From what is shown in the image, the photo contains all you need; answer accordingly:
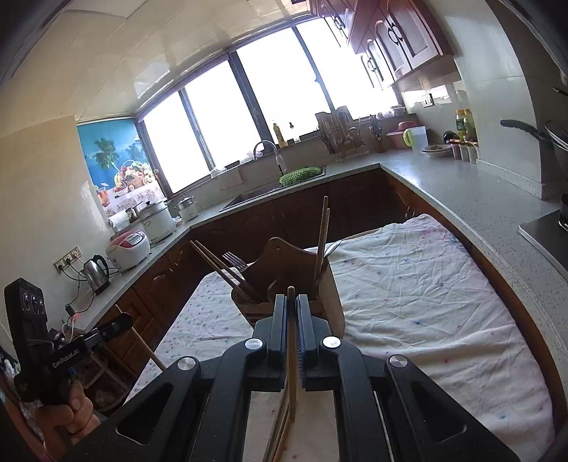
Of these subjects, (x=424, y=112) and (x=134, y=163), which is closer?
(x=424, y=112)

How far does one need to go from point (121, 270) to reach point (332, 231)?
4.777 feet

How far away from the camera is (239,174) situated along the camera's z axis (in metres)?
1.856

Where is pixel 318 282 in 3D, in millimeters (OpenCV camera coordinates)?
(37, 48, 269)

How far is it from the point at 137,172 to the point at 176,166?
46.7 cm

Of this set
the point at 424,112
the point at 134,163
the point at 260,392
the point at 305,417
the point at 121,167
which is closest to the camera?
the point at 305,417

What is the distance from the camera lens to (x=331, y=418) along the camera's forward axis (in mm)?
215

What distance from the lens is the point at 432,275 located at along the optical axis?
14.23 inches

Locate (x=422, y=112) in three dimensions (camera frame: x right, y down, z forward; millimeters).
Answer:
(1025, -1003, 1218)

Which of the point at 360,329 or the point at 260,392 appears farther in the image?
the point at 360,329

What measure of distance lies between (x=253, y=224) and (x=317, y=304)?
4.096ft

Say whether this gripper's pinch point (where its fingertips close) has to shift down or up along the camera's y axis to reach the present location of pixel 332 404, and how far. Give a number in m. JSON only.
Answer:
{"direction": "down", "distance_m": 0.181}

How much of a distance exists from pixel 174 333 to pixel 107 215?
164.5cm

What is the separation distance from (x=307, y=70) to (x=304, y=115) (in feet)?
1.523

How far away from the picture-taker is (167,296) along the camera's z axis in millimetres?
1201

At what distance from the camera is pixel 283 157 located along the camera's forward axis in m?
1.723

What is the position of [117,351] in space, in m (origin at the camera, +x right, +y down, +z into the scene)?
(-0.882, 0.552, 0.763)

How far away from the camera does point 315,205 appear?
133.7 cm

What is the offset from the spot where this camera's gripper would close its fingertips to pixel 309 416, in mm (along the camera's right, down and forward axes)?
(27, 196, 99)

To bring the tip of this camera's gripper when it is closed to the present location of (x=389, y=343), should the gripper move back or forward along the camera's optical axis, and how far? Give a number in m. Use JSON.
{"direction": "forward", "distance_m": 0.156}

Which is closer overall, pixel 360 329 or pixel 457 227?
pixel 360 329

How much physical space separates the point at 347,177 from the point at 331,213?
0.253m

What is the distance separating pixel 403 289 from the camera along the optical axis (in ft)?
1.208

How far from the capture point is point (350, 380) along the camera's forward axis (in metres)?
0.058

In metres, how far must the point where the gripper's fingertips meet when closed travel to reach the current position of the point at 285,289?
0.187

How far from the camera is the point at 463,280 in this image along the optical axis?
30.6cm

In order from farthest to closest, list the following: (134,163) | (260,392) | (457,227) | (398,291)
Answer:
(134,163)
(457,227)
(398,291)
(260,392)
